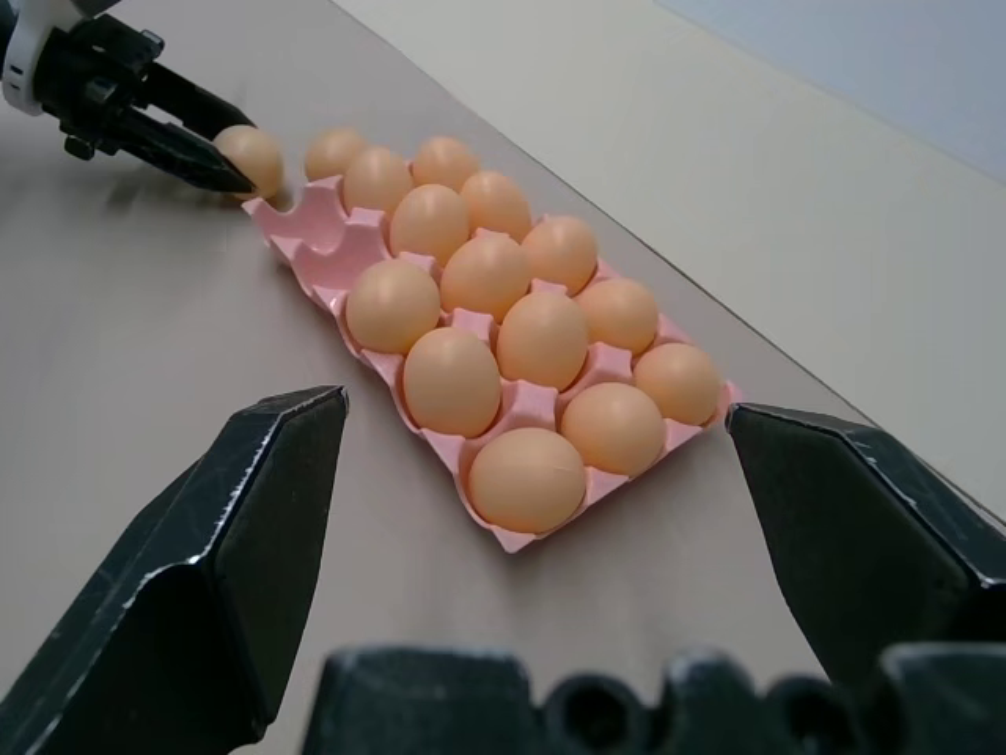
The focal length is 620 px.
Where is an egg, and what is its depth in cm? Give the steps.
Position in the image: (528, 475)
Opposite edges: (488, 521), (567, 442)
Size in the image = √((567 − 488)² + (521 − 442)²) = 112 px
Real size ≈ 4.1 cm
Depth = focal length × real size / size in the image = 620 × 4.1 / 112 = 22.7 cm
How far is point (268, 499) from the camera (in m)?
0.067
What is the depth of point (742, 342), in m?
0.354
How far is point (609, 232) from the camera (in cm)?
41.5
